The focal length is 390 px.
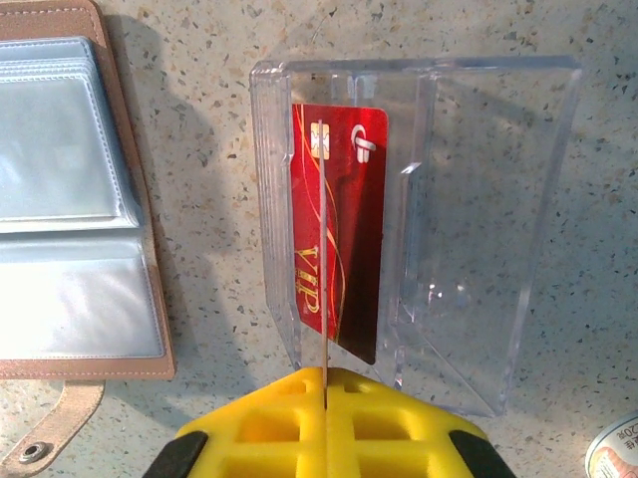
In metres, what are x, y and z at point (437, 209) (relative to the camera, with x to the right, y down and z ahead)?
(0.048, -0.014, 0.161)

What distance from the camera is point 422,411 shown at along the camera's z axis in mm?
68

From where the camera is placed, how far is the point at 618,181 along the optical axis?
0.15 metres

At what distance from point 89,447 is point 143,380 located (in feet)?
0.22

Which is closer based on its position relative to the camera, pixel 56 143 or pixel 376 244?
pixel 376 244

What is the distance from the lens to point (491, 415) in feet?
0.67

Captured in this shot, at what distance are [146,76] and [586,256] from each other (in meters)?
0.19

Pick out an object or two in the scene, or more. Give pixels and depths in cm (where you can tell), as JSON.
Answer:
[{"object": "clear plastic box", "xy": [478, 229]}, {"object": "card holder", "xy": [60, 199], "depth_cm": 15.0}]

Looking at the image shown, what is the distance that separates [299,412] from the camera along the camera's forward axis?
6.9 cm

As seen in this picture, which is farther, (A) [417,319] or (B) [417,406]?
(A) [417,319]

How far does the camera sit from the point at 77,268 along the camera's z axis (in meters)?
0.17

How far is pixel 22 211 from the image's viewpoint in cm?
15.2

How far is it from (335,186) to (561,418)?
184 millimetres

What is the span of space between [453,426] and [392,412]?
0.01 m

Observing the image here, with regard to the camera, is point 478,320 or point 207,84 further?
point 478,320

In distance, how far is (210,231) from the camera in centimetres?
16.9

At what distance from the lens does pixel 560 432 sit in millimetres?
207

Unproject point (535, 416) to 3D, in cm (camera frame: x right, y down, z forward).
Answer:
(11.4, 9.2, 20.4)
